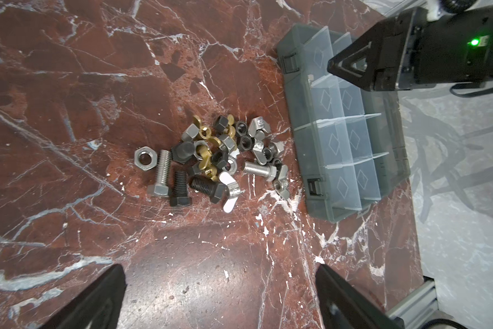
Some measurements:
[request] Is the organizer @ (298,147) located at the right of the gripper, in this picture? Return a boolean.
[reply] true
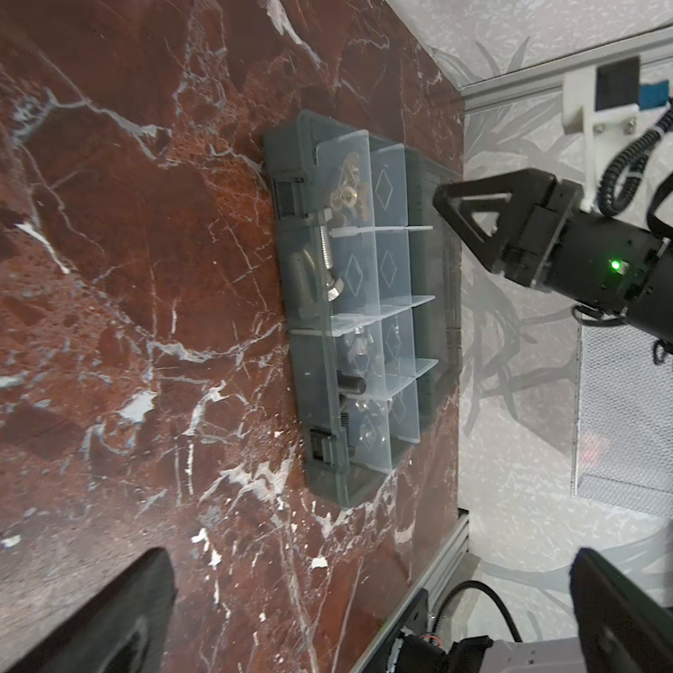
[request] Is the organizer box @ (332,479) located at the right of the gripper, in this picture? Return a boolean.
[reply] false
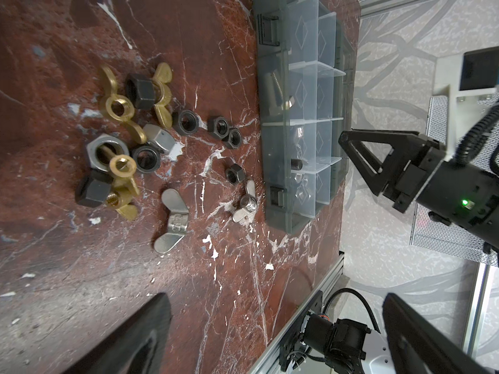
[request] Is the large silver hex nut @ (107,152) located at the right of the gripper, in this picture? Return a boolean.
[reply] false
